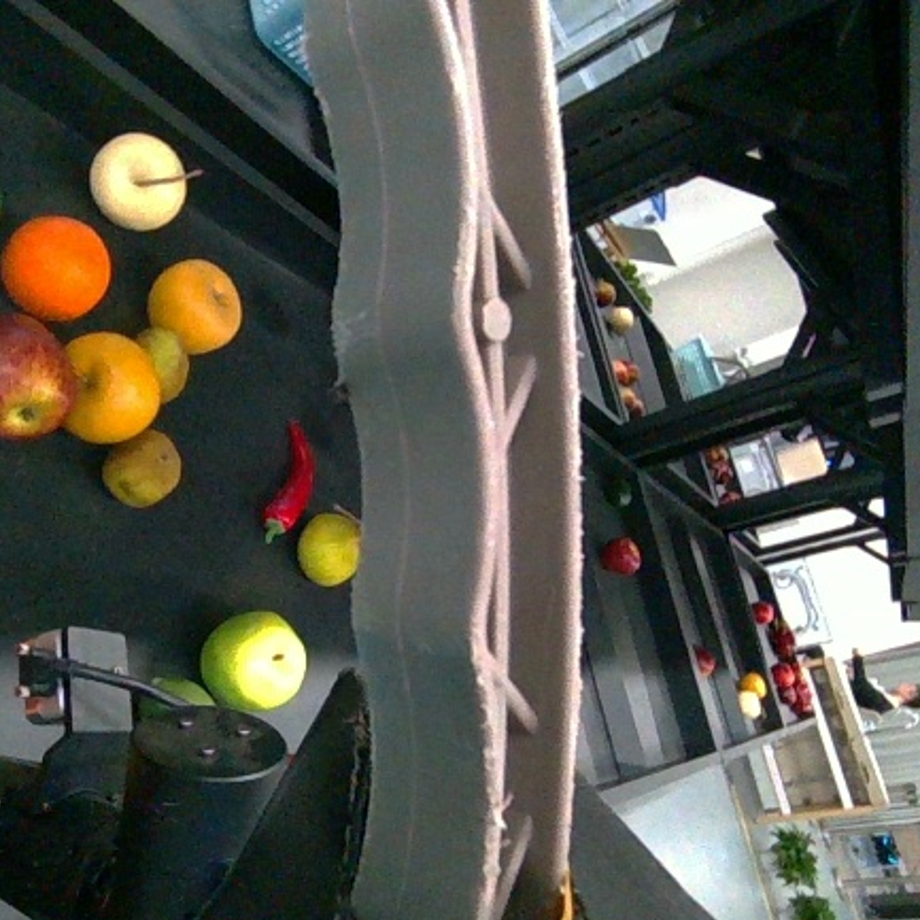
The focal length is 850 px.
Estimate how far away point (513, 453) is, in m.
0.07
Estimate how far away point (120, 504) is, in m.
0.66
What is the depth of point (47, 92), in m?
0.71
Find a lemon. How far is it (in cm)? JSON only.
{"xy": [328, 547], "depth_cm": 80.1}
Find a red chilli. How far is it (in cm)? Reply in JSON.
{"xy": [285, 508], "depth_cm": 80.1}
